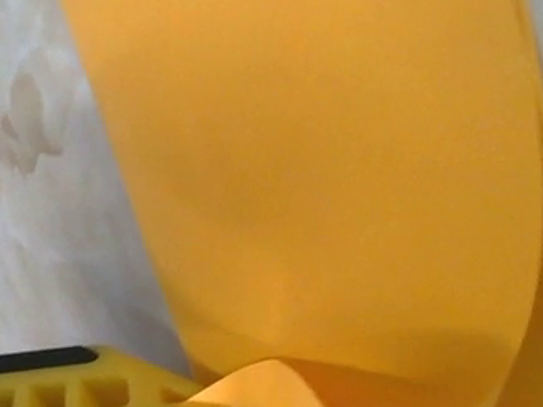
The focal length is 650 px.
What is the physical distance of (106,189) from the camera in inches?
6.46

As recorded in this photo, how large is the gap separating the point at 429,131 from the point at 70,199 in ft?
0.413

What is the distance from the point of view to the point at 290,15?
0.100 m

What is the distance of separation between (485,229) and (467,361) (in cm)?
2.0

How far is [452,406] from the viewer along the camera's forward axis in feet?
0.307

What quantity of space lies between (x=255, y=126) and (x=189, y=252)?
1.53 inches

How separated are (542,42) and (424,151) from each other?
0.020 m

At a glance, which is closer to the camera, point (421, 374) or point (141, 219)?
point (421, 374)

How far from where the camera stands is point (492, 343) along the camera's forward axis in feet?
0.282

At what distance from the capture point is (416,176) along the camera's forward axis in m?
0.090

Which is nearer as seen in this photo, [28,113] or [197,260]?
[197,260]

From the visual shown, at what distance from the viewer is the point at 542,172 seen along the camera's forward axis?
0.076 m

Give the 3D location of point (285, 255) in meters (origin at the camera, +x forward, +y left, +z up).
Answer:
(0.116, -0.002, -0.009)

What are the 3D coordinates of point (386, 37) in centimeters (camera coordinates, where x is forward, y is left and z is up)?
(8.8, -1.5, 2.2)

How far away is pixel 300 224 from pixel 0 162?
15.1 centimetres

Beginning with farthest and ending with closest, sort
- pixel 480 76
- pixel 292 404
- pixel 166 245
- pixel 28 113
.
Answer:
pixel 28 113 > pixel 166 245 > pixel 292 404 > pixel 480 76

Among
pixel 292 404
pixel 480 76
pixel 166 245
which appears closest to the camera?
pixel 480 76

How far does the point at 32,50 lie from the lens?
0.178 meters

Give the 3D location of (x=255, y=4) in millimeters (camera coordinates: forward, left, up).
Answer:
(106, 3, 31)

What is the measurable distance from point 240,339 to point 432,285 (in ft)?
0.171

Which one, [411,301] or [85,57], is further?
[85,57]

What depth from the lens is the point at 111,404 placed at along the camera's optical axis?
14.0cm

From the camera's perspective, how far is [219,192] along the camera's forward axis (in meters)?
0.127
